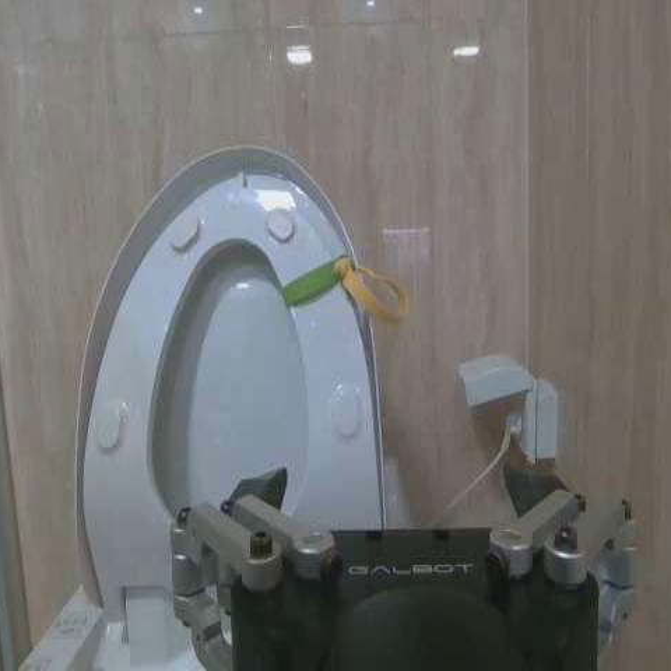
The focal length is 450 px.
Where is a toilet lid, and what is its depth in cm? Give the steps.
Pixel: (215, 385)
Endpoints: (82, 387), (374, 371)
Span in pixels = √((374 − 82)² + (387 − 371)²) = 292 px
True span ≈ 36.4 cm
Distance from the camera = focal length × true span ÷ span in pixels = 450 × 36.4 ÷ 292 = 56.1 cm
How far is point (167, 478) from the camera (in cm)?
58.3
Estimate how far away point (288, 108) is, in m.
0.862
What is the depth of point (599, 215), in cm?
60.7
